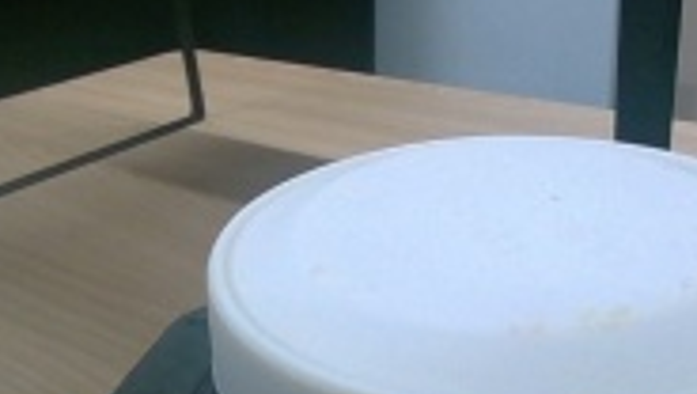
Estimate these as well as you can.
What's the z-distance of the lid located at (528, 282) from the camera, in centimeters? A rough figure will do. About 6 centimeters.
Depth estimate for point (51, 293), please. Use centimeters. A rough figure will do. 37 centimeters.
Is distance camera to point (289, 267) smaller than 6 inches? Yes.
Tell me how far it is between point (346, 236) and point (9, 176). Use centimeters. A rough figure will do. Around 48 centimeters, point to point.
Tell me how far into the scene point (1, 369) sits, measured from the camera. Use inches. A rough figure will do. Maybe 12 inches.
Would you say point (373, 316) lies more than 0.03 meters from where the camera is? Yes.
